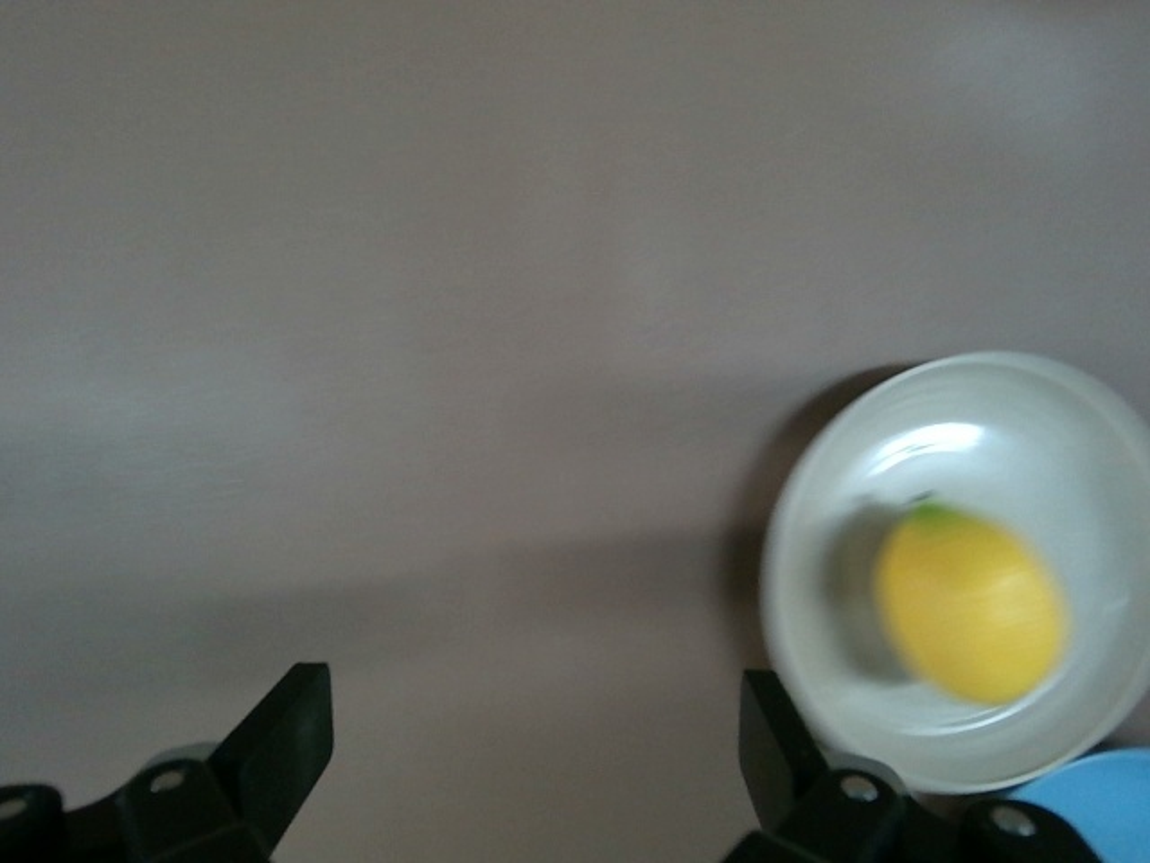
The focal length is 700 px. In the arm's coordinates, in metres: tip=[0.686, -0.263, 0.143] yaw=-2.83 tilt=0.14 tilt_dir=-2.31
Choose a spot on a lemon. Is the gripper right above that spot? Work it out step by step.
Lemon: pixel (973, 606)
Where the gripper would land: (518, 576)
Error right in the picture ≈ 0.175 m
Error up in the picture ≈ -0.009 m
Picture right, in the arm's axes = (cos(yaw), sin(yaw)) = (cos(-2.83), sin(-2.83)) = (-0.952, -0.307)
Picture up, in the arm's axes = (-sin(yaw), cos(yaw)) = (0.307, -0.952)
Move = error right × picture right + error up × picture up = 0.175 × (-0.952, -0.307) + (-0.009) × (0.307, -0.952) = (-0.169, -0.045) m
Target = tip + move = (0.686, -0.263) + (-0.169, -0.045) = (0.517, -0.308) m
Length of the move = √((-0.169)² + (-0.045)²) = 0.175 m
Lined up (within 0.02 m)? 0.175 ≥ 0.02, so no
